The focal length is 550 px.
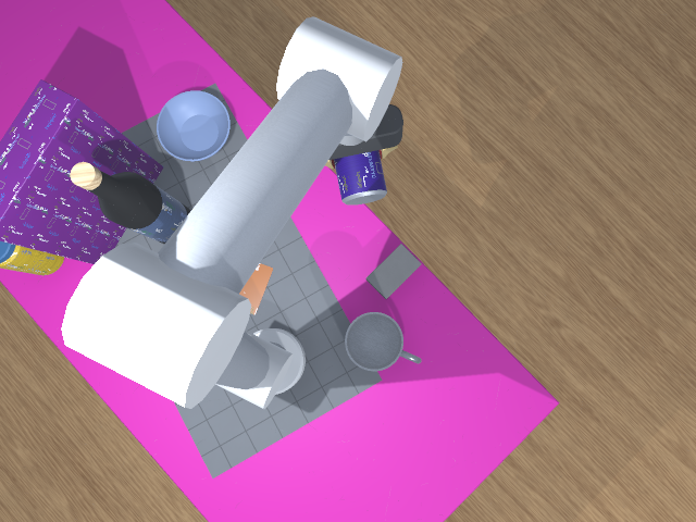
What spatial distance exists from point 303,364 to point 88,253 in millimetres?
391

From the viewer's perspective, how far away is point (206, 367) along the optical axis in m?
0.357

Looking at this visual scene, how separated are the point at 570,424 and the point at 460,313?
0.911 meters

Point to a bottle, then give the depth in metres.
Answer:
[132, 201], 0.753 metres

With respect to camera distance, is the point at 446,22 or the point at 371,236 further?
the point at 446,22

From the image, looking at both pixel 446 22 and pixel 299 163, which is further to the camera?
pixel 446 22

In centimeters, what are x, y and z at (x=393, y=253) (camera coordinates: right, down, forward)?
(7.7, -1.2, 91.7)

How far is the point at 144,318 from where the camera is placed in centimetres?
34.0

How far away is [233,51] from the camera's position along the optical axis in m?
1.805

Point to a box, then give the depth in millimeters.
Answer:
[393,271], 913 millimeters

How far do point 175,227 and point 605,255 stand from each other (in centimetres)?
132.1

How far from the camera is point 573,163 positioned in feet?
5.583

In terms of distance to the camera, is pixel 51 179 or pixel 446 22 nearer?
pixel 51 179

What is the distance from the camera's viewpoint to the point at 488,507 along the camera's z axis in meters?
1.578

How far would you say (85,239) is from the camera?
0.872 metres

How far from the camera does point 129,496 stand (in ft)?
5.357

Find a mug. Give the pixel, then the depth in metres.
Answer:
(375,342), 0.920 metres

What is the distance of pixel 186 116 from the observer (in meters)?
0.987

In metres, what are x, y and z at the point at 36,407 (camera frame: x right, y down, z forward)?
(-0.933, 0.439, 1.681)

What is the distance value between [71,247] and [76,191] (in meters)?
0.101
